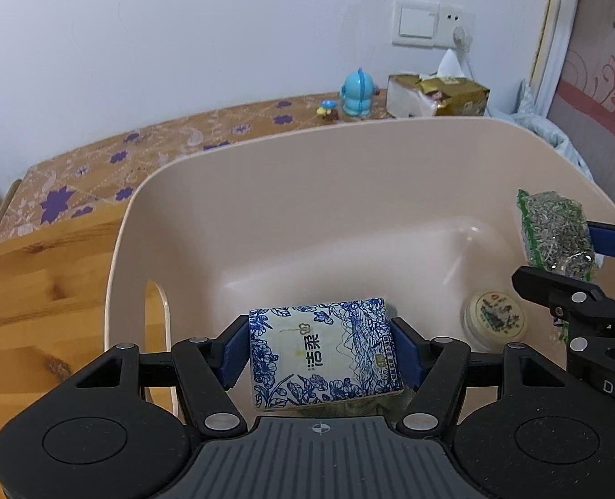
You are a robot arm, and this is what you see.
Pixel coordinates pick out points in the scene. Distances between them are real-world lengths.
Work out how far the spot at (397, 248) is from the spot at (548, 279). Roughly 17.0 cm
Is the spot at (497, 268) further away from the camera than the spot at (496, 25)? No
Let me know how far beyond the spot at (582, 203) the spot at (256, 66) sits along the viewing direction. Roughly 28.2 cm
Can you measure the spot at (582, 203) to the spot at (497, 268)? Roughly 10.2 cm
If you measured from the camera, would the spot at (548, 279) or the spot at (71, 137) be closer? The spot at (548, 279)
